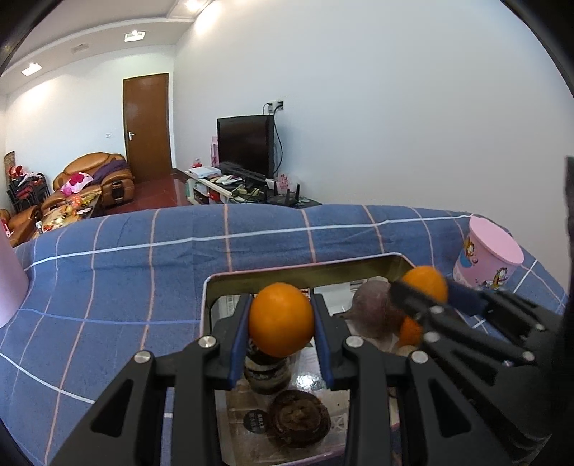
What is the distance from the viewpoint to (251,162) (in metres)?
1.54

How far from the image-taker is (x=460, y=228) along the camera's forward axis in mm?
273

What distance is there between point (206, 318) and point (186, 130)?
3.45m

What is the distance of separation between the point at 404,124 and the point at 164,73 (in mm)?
4189

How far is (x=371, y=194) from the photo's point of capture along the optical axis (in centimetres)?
106.6

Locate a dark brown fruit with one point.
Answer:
(300, 423)

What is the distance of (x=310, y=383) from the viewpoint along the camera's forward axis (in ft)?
0.46

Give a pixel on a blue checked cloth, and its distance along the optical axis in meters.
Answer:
(144,272), 0.207 meters

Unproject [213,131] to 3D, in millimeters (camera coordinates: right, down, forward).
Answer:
(-755, -1283, 2147)

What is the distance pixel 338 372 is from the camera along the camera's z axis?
0.07 meters

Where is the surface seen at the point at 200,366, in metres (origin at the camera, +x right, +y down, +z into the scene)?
(-0.027, 0.040, 0.061)

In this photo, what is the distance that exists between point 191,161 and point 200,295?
3.27m

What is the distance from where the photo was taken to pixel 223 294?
0.636ft

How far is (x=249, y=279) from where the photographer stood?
18.9cm

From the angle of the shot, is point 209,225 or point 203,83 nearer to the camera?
point 209,225

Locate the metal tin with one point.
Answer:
(294, 277)

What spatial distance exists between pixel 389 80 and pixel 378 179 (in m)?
0.53

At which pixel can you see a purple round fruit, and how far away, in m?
(372, 315), 0.155 m

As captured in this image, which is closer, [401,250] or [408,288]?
[408,288]

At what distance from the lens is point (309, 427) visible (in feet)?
0.31

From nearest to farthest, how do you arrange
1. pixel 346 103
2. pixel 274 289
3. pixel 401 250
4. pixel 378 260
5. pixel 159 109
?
pixel 274 289 → pixel 378 260 → pixel 401 250 → pixel 346 103 → pixel 159 109
